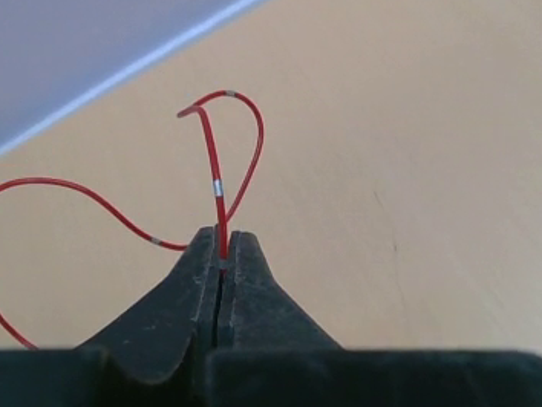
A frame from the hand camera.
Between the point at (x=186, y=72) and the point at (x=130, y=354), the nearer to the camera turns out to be the point at (x=130, y=354).
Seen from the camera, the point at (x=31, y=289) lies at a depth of 36cm.
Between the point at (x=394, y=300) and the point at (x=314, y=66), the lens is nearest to the point at (x=394, y=300).
